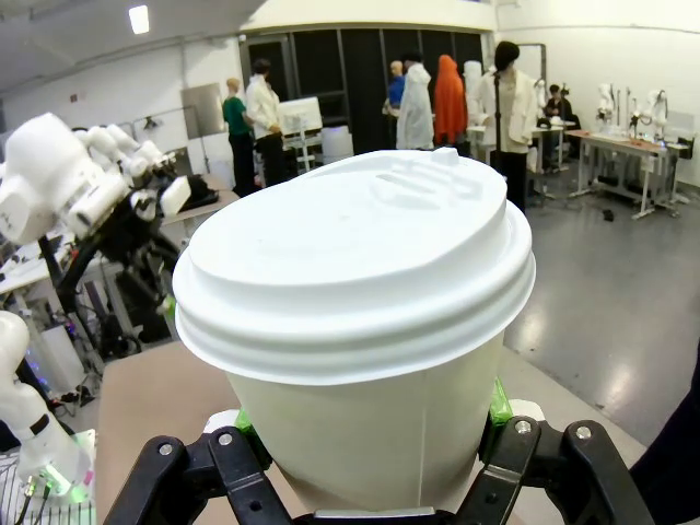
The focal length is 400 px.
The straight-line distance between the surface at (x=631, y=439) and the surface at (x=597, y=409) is 0.8 ft.
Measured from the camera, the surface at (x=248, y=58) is 18.6 ft away.
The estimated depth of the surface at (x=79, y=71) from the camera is 14.7 ft.
